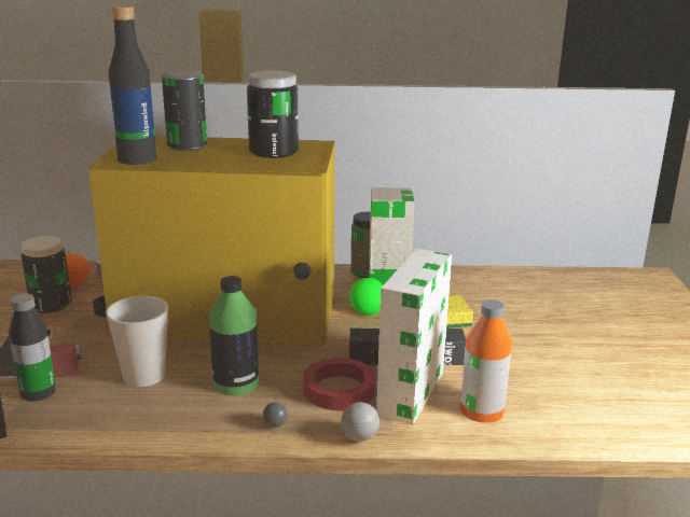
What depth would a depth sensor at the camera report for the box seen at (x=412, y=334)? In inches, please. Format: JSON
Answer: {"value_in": 40.5}
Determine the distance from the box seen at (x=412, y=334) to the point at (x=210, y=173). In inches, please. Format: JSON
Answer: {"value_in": 15.5}
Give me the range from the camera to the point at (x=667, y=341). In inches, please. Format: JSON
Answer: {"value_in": 51.5}
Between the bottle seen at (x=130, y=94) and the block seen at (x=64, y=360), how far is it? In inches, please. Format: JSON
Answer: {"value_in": 16.3}
